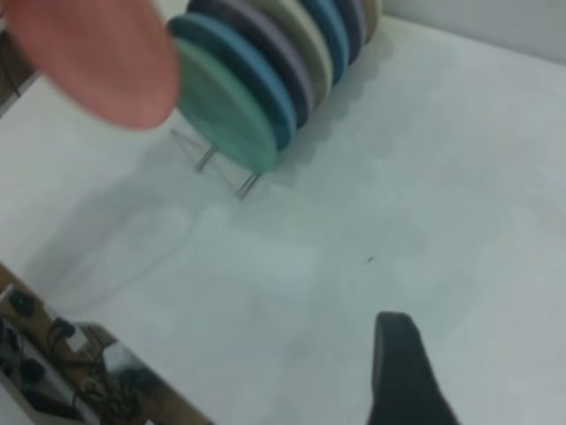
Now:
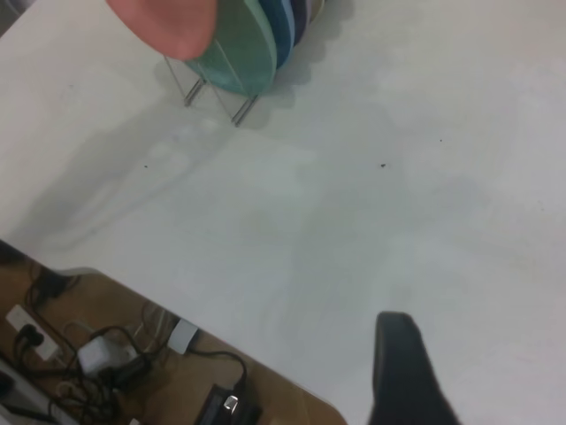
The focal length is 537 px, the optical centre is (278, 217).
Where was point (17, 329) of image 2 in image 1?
[52, 319]
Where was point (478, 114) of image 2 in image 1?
[466, 219]
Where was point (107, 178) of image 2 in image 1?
[119, 235]
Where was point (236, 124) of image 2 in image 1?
[240, 197]
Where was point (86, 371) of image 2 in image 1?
[108, 370]
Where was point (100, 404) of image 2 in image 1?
[120, 401]
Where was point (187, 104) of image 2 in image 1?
[198, 168]
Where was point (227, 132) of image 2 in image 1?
[231, 203]
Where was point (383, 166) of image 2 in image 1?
[369, 260]
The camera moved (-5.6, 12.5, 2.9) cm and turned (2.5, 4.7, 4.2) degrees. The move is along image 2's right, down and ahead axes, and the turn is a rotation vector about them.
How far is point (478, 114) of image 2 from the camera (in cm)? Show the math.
In image 1: (466, 219)
Lens distortion: small
Corrected for the turn = (466, 219) rotated by (-2.5, -4.7, -4.2) degrees = (418, 230)
Parallax in y = 230 − 114 = 116 px
Pixels from centre = 230 − 217 = 13 px
Depth = (focal length × move down − pixels from centre × move ahead) ÷ parallax = (537 × 12.5 − 13 × 2.9) ÷ 116 = (6712.5 − 37.7) ÷ 116 = 6674.8 ÷ 116 = 57.5 cm
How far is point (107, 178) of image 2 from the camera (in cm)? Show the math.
In image 1: (119, 235)
Lens distortion: small
Corrected for the turn = (119, 235) rotated by (-2.5, -4.7, -4.2) degrees = (72, 273)
Parallax in y = 273 − 178 = 95 px
Pixels from centre = 273 − 217 = 56 px
Depth = (focal length × move down − pixels from centre × move ahead) ÷ parallax = (537 × 12.5 − 56 × 2.9) ÷ 95 = (6712.5 − 162.4) ÷ 95 = 6550.1 ÷ 95 = 68.9 cm
